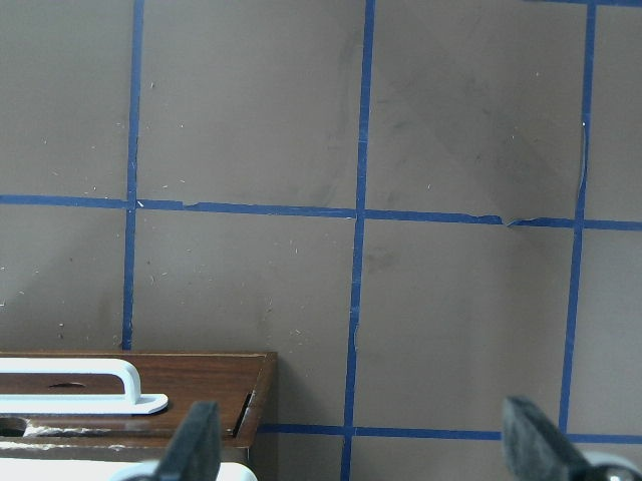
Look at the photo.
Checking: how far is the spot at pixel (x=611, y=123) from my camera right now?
505 millimetres, roughly.
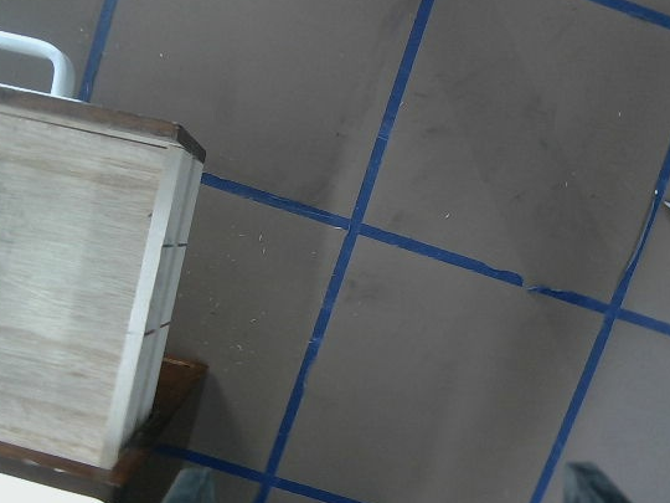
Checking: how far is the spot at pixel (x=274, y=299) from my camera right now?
498 millimetres, roughly.
